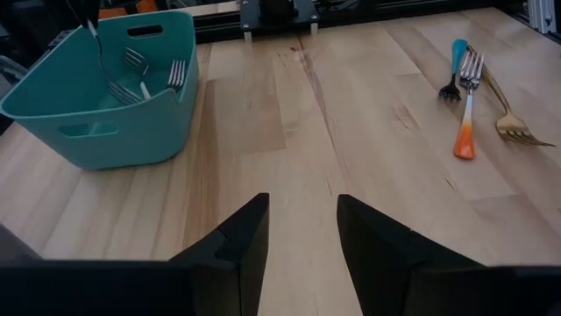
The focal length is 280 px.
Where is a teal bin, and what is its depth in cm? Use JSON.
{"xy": [115, 114], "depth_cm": 21.5}
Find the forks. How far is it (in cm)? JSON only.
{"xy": [470, 96], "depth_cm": 31.1}
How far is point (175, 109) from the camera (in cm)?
24.4
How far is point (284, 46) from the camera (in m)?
0.43
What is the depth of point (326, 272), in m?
0.20
